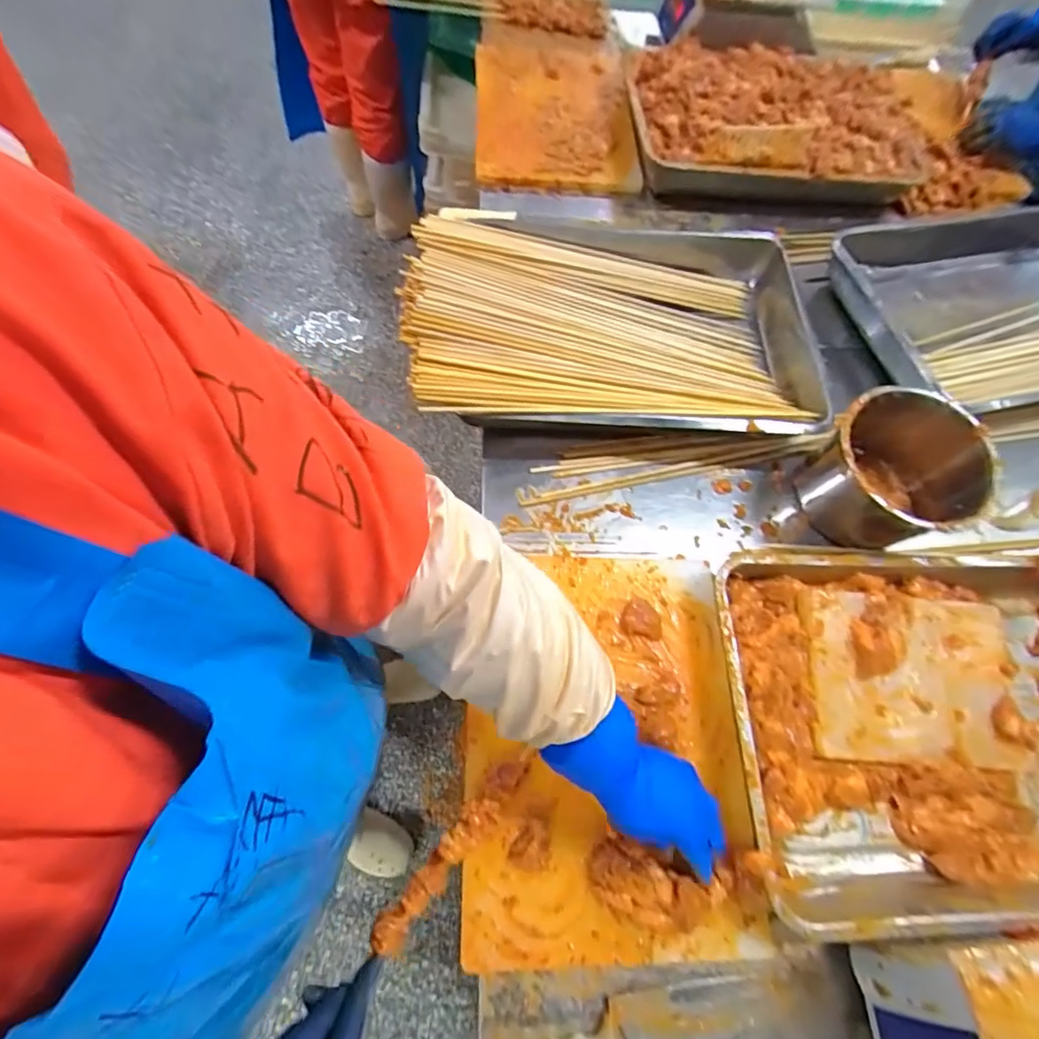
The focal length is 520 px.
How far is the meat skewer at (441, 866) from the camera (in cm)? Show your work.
Edge pixels: (531, 750), (372, 955)
Real size ≈ 23.1 cm
Size in pixels = √((531 - 372)² + (955 - 750)²) = 259 px
Depth = focal length · real size / size in pixels = 520 · 23.1 / 259 = 46.4 cm
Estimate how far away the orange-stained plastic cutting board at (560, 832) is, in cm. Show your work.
Edge pixels: (615, 559), (615, 965)
Real size ≈ 40.8 cm
Size in pixels = 965 - 559 = 406 px
Depth = focal length · real size / size in pixels = 520 · 40.8 / 406 = 52.3 cm
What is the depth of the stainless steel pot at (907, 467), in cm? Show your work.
Edge pixels: (792, 481), (995, 480)
Real size ≈ 24.3 cm
Size in pixels = √((995 - 792)² + (481 - 480)²) = 203 px
Depth = focal length · real size / size in pixels = 520 · 24.3 / 203 = 62.2 cm
